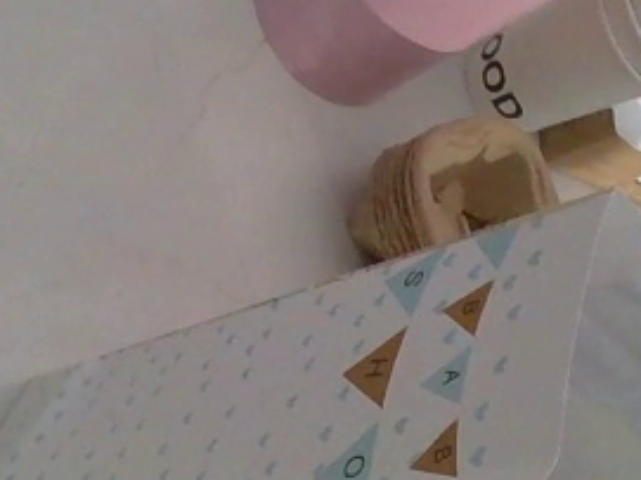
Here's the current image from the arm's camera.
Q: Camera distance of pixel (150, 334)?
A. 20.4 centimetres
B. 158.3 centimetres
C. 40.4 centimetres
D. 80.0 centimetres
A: C
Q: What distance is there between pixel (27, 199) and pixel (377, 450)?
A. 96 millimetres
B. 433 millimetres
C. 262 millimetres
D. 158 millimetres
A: C
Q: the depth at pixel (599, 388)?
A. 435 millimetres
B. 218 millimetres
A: B
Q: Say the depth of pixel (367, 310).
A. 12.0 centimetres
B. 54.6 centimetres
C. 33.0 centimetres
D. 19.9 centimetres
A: D
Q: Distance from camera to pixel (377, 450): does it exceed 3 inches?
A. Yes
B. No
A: A
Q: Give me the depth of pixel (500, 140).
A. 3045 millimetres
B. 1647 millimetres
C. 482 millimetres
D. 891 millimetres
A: C
